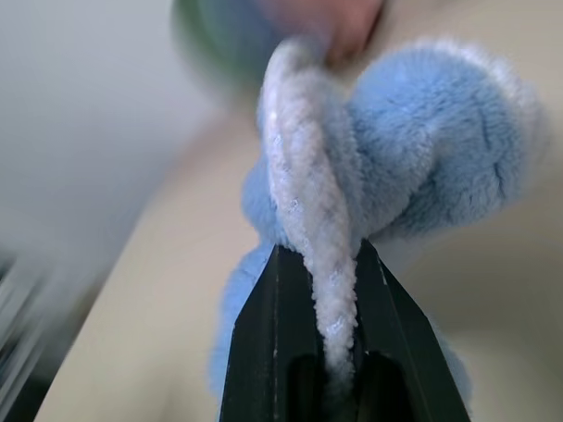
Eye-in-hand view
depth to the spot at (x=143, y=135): 0.833 meters.
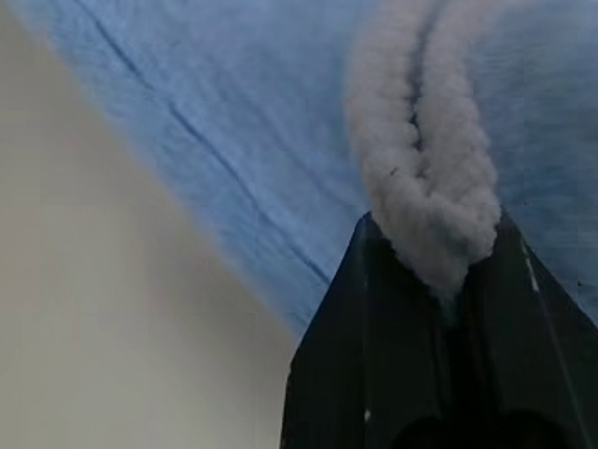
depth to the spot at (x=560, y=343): 0.064 meters.
